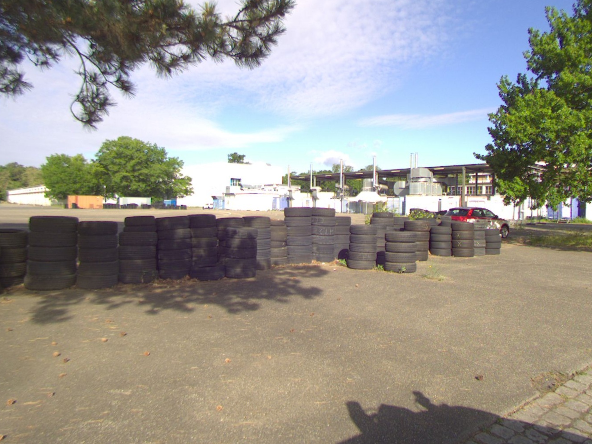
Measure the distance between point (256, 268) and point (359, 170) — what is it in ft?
222

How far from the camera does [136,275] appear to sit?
785 centimetres

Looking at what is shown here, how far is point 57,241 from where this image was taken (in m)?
7.18

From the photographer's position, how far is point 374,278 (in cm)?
822

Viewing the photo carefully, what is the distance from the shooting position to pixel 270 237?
969 cm

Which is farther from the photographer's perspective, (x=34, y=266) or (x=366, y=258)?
(x=366, y=258)

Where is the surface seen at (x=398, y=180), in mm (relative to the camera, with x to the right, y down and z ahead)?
(15995, -6236, 68542)

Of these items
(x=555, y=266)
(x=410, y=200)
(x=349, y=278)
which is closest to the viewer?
(x=349, y=278)

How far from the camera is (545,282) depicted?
8319 millimetres

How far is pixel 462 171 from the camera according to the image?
64.2m

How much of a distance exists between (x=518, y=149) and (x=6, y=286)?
18.3 metres

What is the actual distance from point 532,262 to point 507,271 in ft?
7.63

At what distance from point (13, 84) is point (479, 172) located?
2563 inches

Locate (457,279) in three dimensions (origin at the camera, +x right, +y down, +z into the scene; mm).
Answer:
(3035, 1040, 8357)

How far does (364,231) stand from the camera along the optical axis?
9.65 m

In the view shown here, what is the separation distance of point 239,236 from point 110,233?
228 cm

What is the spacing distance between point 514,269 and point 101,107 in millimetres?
9011

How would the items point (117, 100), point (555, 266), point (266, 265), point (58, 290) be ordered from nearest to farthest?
point (117, 100) → point (58, 290) → point (266, 265) → point (555, 266)

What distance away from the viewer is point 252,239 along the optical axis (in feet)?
27.8

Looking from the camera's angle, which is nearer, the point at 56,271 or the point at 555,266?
the point at 56,271

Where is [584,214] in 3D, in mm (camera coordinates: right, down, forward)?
(31993, -799, 49116)

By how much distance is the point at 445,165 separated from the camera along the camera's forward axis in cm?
6169
